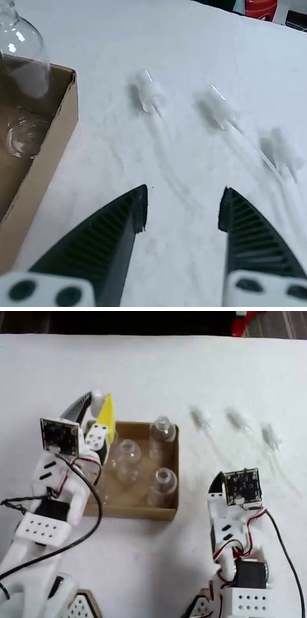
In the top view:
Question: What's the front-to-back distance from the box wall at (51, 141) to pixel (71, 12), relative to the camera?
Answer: 14.4 centimeters

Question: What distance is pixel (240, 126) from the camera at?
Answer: 27.6 centimeters

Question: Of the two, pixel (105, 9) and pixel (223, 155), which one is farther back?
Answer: pixel (105, 9)

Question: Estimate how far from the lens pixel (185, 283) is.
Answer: 18.8 centimeters

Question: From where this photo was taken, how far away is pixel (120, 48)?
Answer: 31.4 centimeters

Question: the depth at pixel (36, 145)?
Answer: 21.6 centimeters

